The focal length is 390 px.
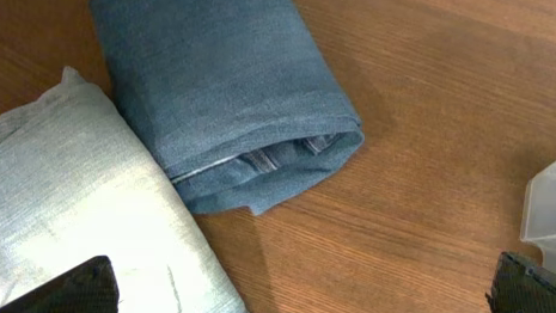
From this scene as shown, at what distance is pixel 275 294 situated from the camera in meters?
0.327

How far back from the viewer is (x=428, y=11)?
1.364ft

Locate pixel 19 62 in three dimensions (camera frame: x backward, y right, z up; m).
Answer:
(-0.410, -0.263, 0.096)

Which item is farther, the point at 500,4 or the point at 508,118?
the point at 500,4

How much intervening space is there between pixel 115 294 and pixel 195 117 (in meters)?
0.229

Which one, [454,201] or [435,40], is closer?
[454,201]

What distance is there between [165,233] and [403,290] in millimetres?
198

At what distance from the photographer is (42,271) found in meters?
0.294

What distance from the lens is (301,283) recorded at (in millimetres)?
329

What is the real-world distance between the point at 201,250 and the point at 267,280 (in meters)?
0.066

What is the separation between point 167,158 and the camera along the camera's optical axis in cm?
31.4

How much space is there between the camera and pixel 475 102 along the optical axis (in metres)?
0.377

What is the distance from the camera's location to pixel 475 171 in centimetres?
35.3

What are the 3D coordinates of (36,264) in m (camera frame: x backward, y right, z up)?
(-0.296, -0.173, -0.078)

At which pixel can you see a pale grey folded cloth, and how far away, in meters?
(81,234), 0.297 meters

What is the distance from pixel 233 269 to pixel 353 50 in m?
0.247

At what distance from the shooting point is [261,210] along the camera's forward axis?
33.9cm

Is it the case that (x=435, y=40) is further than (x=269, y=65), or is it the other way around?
(x=435, y=40)
